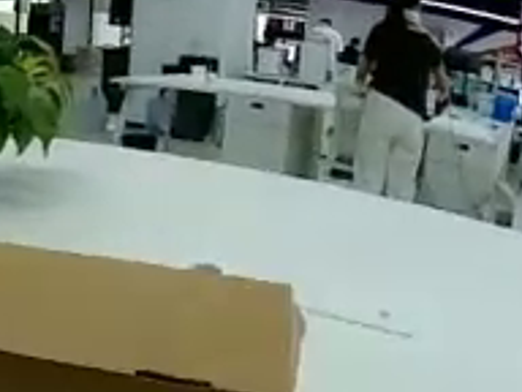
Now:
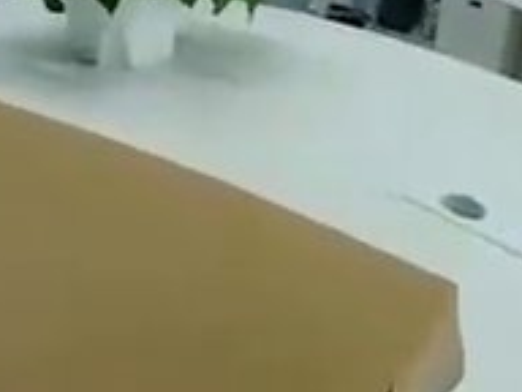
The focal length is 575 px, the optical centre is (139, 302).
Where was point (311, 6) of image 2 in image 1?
[108, 127]
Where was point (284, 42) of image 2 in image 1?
[79, 171]
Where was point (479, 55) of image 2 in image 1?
[261, 156]
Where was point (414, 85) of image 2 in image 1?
[179, 191]
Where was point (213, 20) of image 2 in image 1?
[17, 160]
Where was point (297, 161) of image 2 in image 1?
hidden
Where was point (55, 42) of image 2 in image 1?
out of view
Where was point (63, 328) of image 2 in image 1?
out of view
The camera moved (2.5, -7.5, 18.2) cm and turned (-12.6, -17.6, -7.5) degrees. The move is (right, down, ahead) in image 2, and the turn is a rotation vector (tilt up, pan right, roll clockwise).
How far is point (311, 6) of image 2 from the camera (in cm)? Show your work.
Same point in image 1: (108, 127)
Lens distortion: too large to triangulate
Estimated depth: about 398.9 cm
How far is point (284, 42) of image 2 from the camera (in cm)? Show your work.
Same point in image 1: (79, 171)
Lens distortion: too large to triangulate
Estimated depth: about 79.1 cm
